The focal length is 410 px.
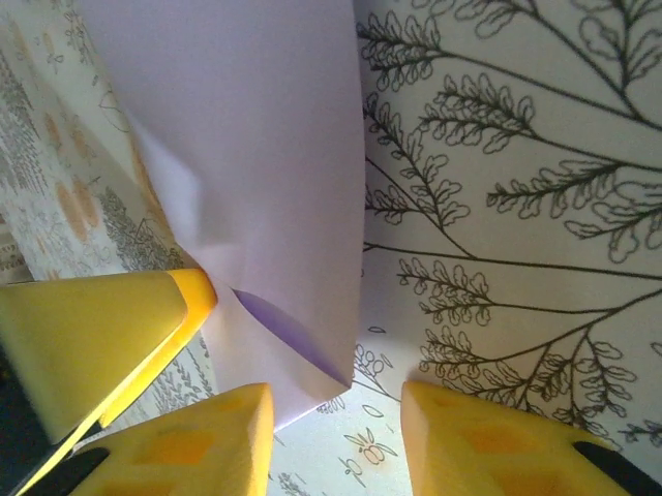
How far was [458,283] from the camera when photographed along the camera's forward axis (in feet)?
0.24

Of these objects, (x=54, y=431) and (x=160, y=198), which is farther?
(x=160, y=198)

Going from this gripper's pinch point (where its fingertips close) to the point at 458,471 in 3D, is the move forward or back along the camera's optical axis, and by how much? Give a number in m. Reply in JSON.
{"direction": "back", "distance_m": 0.036}

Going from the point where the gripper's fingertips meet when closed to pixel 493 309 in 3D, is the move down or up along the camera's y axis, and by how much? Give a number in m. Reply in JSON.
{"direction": "up", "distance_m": 0.025}

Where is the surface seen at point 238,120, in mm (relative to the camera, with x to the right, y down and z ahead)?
(-22, -30, 94)

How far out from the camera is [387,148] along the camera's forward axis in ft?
0.23

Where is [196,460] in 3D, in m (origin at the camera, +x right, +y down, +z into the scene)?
(-0.021, 0.032, 0.061)

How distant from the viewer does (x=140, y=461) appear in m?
0.06

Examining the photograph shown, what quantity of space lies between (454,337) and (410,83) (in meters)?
0.05

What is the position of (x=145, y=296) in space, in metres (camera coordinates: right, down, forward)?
(-0.047, 0.012, 0.100)

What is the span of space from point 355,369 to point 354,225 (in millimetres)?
41

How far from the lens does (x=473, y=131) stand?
6.0cm

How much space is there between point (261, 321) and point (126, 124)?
8.8 cm

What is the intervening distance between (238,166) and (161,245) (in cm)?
8.2

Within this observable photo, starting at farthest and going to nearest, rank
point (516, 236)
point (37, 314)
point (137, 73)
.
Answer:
1. point (137, 73)
2. point (37, 314)
3. point (516, 236)

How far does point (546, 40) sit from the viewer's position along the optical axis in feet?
0.16

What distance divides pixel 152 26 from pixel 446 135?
3.38 inches

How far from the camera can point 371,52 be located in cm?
6.7

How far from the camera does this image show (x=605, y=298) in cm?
5.6

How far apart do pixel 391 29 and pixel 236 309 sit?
93 mm

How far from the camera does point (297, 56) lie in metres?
0.08

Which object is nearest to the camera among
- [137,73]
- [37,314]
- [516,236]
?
[516,236]

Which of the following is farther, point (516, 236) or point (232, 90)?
point (232, 90)

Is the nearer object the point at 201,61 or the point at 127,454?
the point at 127,454

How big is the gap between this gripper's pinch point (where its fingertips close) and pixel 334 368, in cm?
1.3

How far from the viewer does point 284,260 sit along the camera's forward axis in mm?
101

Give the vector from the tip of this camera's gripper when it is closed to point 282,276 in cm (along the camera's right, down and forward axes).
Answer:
(-1.4, -2.8, 1.1)
